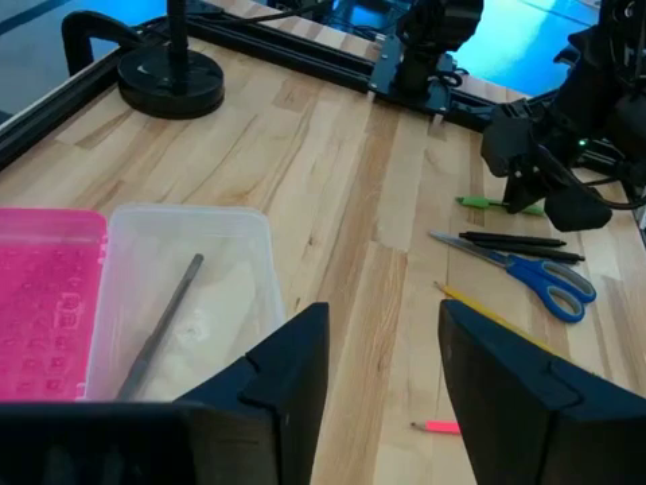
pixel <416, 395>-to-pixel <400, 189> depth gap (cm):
17.5
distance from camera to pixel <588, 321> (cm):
45.1
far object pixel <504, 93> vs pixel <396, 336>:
pixel <504, 93>
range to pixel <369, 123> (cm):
61.8
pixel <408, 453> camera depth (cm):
32.6
